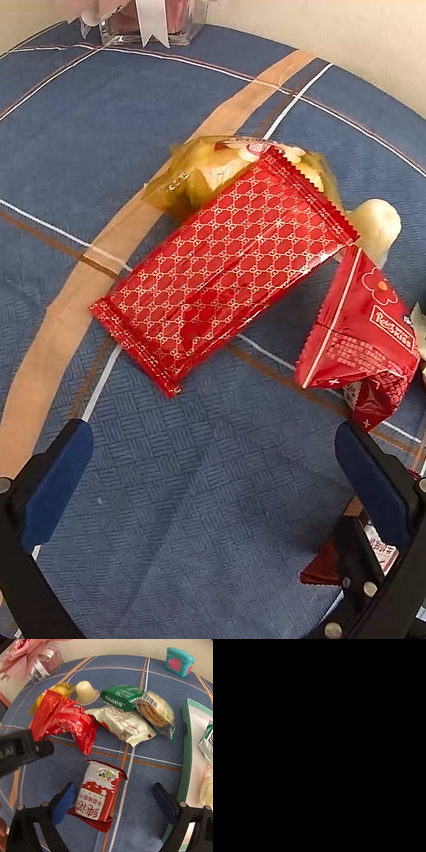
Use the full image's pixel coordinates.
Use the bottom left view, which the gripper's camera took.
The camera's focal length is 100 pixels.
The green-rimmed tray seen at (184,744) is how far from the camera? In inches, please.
4.5 in
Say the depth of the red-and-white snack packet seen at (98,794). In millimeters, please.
96 mm
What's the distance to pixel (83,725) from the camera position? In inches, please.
4.8 in
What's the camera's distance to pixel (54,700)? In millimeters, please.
143 mm
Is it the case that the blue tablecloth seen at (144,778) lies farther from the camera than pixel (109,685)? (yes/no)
no
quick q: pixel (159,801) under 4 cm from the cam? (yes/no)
no
